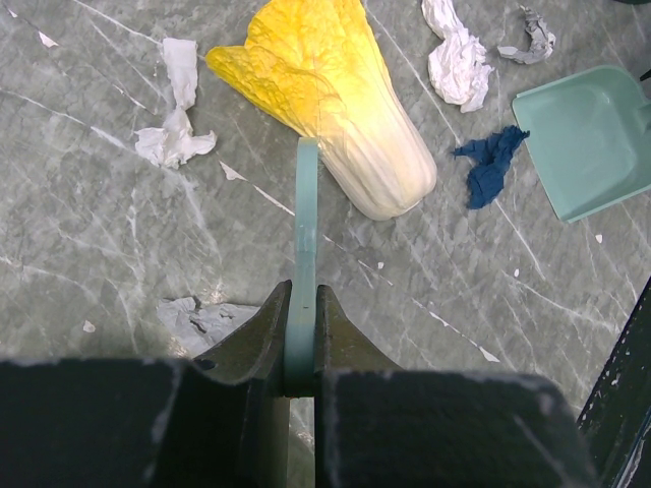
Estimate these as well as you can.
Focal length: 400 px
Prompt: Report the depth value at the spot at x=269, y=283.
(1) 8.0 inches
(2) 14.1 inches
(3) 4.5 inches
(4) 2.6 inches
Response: 2

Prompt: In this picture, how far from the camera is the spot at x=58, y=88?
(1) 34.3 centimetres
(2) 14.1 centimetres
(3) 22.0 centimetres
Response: 1

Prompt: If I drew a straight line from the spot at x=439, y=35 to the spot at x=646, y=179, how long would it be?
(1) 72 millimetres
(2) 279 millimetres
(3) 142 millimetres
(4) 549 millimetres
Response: 2

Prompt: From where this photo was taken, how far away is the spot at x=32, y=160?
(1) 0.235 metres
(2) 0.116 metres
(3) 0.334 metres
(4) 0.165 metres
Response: 3

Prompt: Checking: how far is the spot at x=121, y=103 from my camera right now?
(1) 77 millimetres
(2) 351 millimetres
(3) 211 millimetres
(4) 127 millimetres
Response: 2

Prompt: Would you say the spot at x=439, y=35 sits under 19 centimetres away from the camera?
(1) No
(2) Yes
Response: 1

